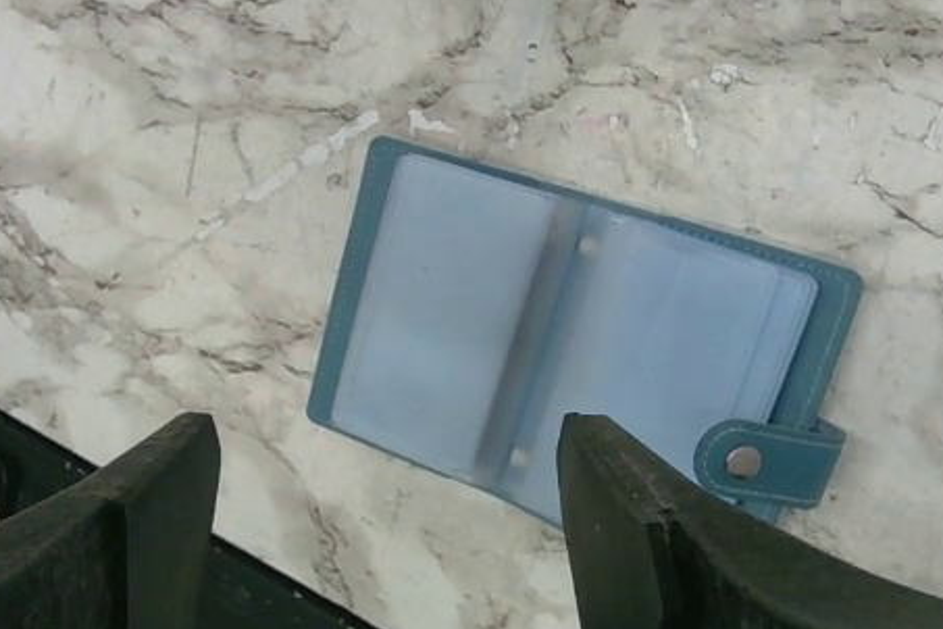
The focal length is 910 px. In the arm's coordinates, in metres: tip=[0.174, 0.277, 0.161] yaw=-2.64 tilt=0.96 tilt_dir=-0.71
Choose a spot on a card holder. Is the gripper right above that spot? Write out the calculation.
Card holder: at (538, 305)
Going straight down, the gripper lands at: (609, 378)
Error right in the picture ≈ -0.022 m
Error up in the picture ≈ 0.022 m
Picture right, in the arm's axes = (cos(yaw), sin(yaw)) = (cos(-2.64), sin(-2.64)) = (-0.877, -0.481)
Picture up, in the arm's axes = (-sin(yaw), cos(yaw)) = (0.481, -0.877)
Move = error right × picture right + error up × picture up = -0.022 × (-0.877, -0.481) + 0.022 × (0.481, -0.877) = (0.030, -0.009) m
New position = tip + move = (0.174, 0.277) + (0.030, -0.009) = (0.204, 0.268) m
Length of the move = √(0.030² + (-0.009)²) = 0.031 m
Lined up (within 0.02 m)? 0.031 ≥ 0.02, so no
